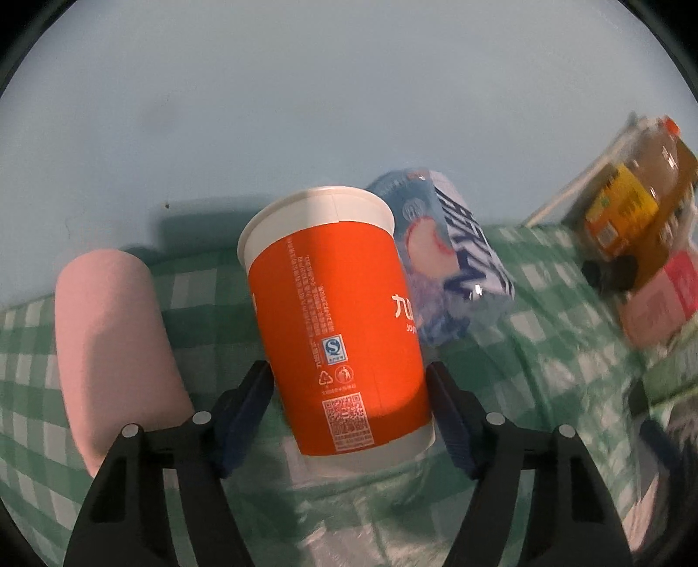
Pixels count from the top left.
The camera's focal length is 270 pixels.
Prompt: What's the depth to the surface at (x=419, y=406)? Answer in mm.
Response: Roughly 92 mm

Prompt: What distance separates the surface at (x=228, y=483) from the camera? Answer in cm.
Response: Roughly 10.8 cm

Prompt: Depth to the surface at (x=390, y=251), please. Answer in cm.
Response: Roughly 10.7 cm

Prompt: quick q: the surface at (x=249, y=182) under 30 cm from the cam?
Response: Yes

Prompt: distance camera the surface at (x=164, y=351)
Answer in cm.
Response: Roughly 10.7 cm

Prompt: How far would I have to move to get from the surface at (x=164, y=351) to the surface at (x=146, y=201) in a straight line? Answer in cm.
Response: Roughly 10.8 cm

